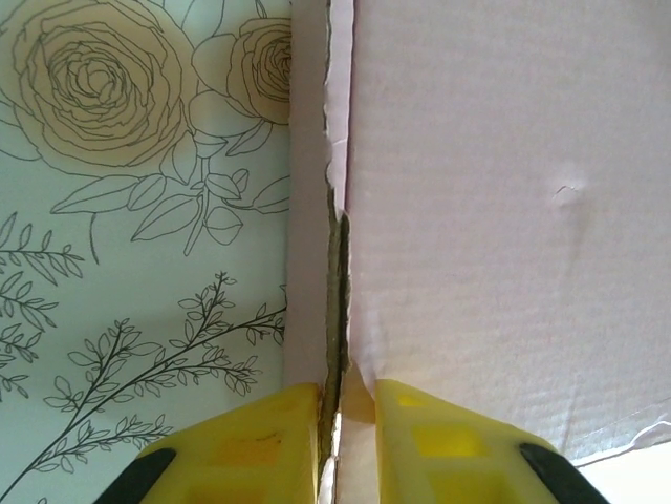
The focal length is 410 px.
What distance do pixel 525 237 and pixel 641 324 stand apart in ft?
0.26

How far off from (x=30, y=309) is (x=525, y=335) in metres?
0.14

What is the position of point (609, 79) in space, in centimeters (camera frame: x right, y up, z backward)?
(9.4, 6.0, -14.0)

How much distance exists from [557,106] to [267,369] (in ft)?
0.41

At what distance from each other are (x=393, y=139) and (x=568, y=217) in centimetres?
7.4

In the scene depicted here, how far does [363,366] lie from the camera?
0.12 metres

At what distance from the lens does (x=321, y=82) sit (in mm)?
104

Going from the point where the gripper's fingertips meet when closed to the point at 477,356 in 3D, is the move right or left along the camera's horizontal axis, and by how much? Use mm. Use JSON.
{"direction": "right", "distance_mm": 44}

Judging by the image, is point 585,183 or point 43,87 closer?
point 43,87

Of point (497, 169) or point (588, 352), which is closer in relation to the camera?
point (497, 169)

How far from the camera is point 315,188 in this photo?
0.353 ft

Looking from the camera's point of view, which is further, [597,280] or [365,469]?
[597,280]

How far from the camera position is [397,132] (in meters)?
0.11

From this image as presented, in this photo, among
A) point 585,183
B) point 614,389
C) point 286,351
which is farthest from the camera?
point 614,389

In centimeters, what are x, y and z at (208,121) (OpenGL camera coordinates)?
(-3.2, 3.2, -10.0)

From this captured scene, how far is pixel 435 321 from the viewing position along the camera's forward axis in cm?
12.4

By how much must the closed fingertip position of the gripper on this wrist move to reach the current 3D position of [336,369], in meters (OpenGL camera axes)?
(-0.003, 0.004, -0.012)

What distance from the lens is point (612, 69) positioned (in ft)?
0.46

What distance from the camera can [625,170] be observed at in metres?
0.15

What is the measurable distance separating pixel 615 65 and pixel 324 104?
0.11 m

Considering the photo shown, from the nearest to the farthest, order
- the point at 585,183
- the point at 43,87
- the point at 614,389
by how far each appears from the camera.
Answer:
the point at 43,87 → the point at 585,183 → the point at 614,389

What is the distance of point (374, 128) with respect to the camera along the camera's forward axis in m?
0.11

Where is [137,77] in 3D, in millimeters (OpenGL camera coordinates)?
(-46, 40, -93)

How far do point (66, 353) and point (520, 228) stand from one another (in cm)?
13.4

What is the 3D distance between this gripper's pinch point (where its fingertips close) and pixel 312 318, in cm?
2.5

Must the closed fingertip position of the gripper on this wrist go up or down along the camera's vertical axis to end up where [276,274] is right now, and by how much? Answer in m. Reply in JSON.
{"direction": "up", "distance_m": 0.028}

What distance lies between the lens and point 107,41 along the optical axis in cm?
9.0
